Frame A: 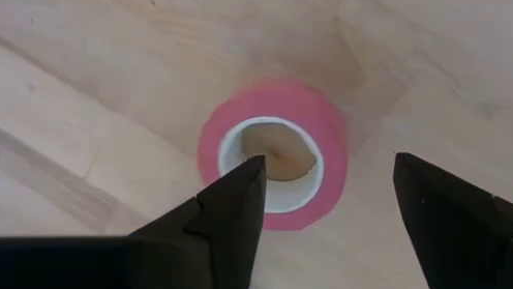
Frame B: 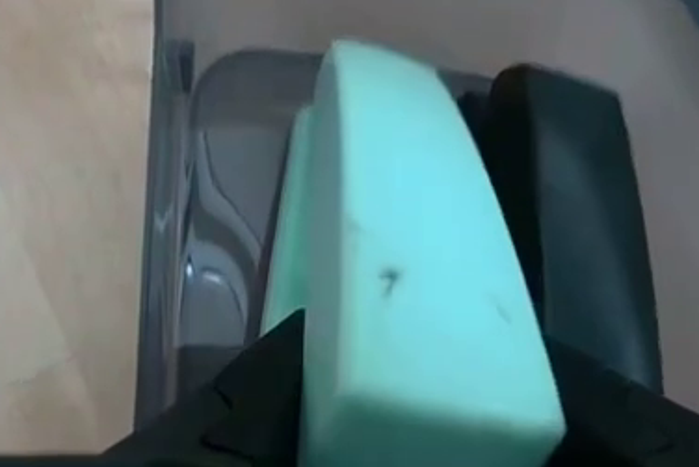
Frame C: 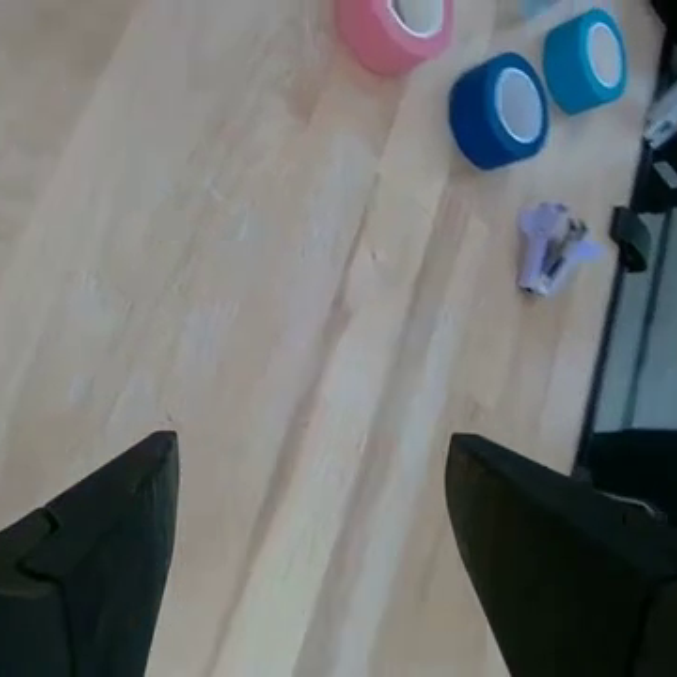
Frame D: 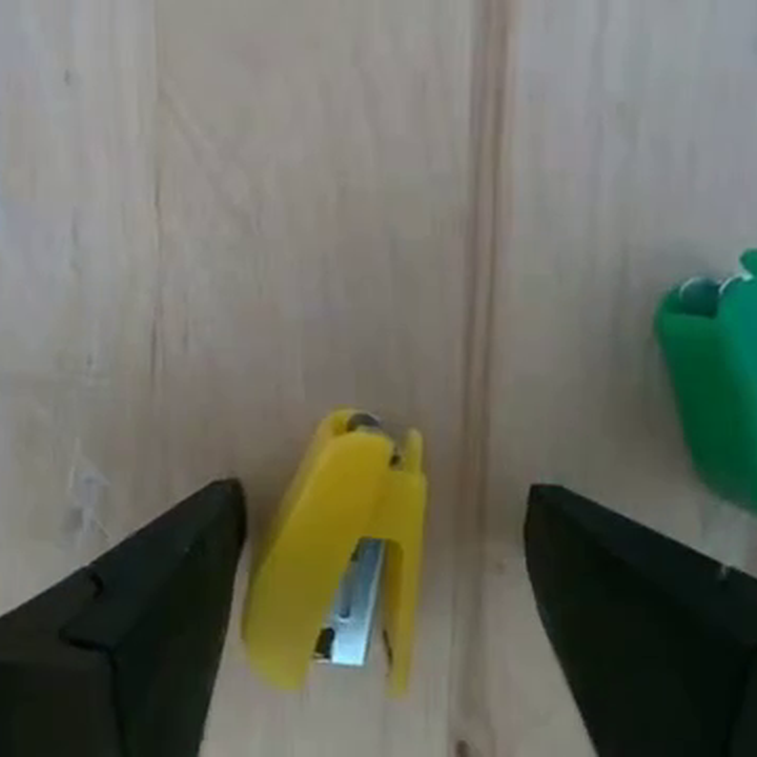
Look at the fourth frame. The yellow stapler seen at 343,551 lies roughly 19 mm from the fingertips.
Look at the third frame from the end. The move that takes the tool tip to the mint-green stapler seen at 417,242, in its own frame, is 1 mm to the right, 25 mm up and 20 mm back.
